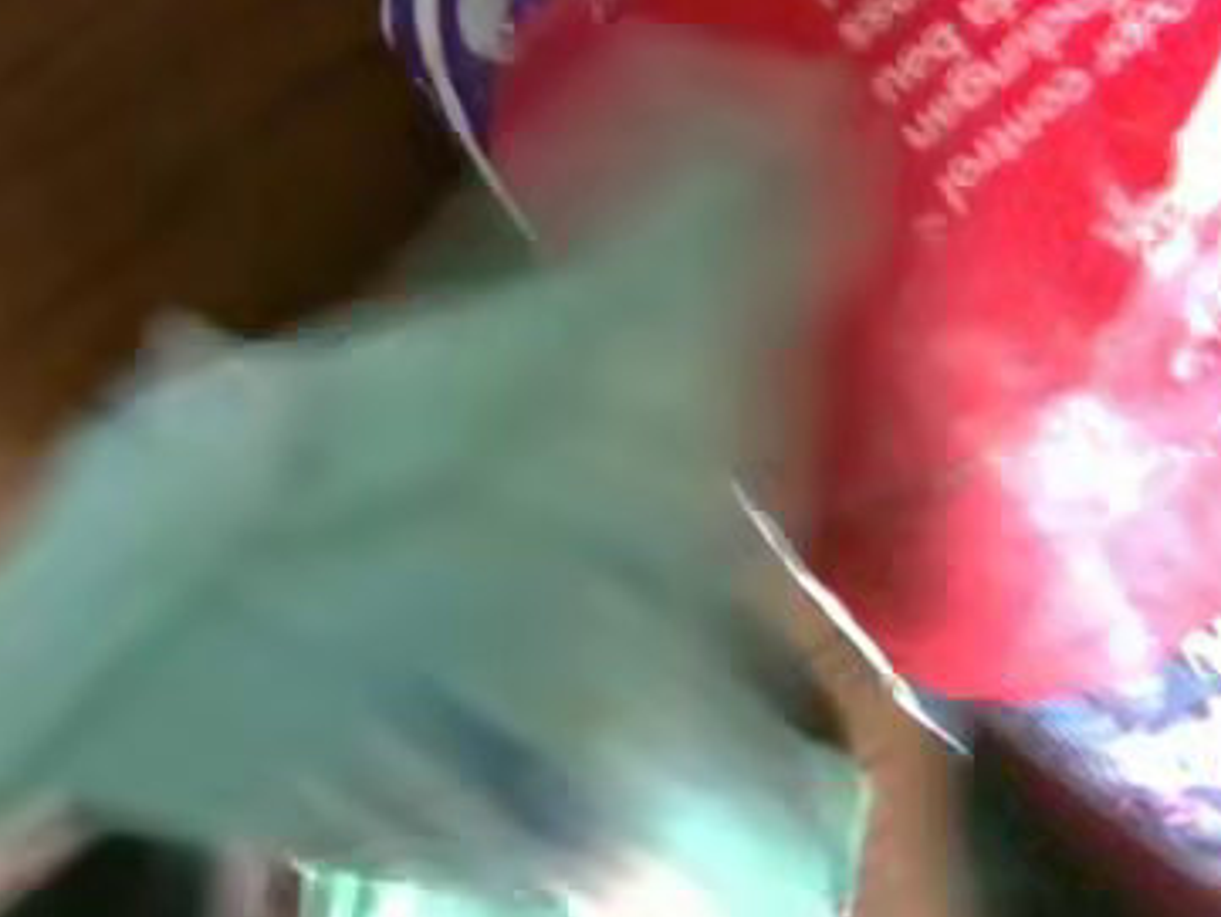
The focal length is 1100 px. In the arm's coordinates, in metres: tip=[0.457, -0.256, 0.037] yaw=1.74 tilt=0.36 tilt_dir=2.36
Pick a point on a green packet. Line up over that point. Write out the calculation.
Green packet: pixel (400, 587)
Where the gripper would land: (547, 797)
Offset right in the picture ~ -0.012 m
Offset up in the picture ~ 0.020 m
Picture right, in the arm's axes = (cos(yaw), sin(yaw)) = (cos(1.74), sin(1.74)) = (-0.168, 0.986)
Picture up, in the arm's axes = (-sin(yaw), cos(yaw)) = (-0.986, -0.168)
Move = offset right * picture right + offset up * picture up = -0.012 * (-0.168, 0.986) + 0.020 * (-0.986, -0.168) = (-0.018, -0.015) m
New position = tip + move = (0.457, -0.256) + (-0.018, -0.015) = (0.439, -0.271) m
Distance to move = sqrt((-0.018)**2 + (-0.015)**2) = 0.023 m
Lined up before the move (within 0.02 m)? 0.023 >= 0.02, so no
